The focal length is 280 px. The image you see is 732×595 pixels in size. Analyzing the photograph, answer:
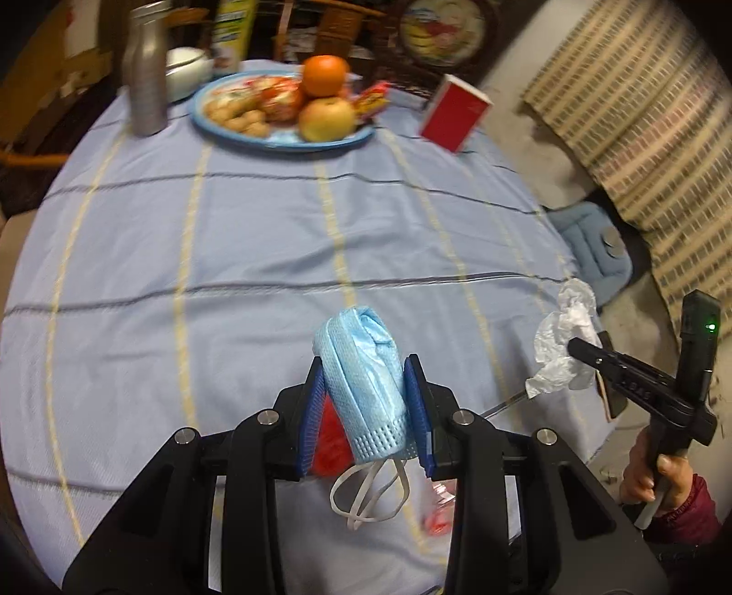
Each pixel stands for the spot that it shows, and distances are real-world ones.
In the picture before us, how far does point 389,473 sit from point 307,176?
342 mm

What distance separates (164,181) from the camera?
254mm

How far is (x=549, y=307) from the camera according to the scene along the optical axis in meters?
0.400

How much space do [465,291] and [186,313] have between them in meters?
0.306

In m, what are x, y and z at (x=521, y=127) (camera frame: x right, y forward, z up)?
(0.874, 1.228, 0.948)

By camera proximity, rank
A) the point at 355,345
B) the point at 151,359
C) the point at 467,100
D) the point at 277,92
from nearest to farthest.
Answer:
the point at 355,345 < the point at 151,359 < the point at 277,92 < the point at 467,100

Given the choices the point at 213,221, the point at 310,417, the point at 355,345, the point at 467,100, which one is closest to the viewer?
the point at 310,417

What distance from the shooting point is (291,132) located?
14.47 inches

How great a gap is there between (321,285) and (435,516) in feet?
0.808

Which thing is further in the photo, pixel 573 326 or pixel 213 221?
pixel 213 221

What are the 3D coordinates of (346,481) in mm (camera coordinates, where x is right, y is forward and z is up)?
(-17, 188, -149)

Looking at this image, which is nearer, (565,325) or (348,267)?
(565,325)

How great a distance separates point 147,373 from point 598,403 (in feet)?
2.050

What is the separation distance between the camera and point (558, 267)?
471mm

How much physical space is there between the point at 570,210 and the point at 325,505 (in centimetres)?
130.1

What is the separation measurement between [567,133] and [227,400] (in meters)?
1.558

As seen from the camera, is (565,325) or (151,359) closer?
(151,359)

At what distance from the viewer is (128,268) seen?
0.648 feet

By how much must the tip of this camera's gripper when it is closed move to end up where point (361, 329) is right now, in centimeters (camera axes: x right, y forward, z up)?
(-0.2, -1.8, 2.0)

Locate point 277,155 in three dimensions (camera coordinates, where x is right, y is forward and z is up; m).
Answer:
(-0.122, 0.336, 0.186)

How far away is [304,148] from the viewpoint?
33.3 cm

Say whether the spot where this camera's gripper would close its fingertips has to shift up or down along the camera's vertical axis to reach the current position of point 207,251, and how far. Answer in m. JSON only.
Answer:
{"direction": "up", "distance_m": 0.076}

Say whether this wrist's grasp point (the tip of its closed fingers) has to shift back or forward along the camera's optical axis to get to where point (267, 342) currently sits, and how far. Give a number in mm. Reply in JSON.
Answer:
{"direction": "forward", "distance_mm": 92}

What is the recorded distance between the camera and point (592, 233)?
0.890m

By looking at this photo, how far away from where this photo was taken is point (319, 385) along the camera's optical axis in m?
0.100

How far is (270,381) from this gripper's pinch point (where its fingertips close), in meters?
0.116

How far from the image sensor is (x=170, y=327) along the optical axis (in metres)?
0.194
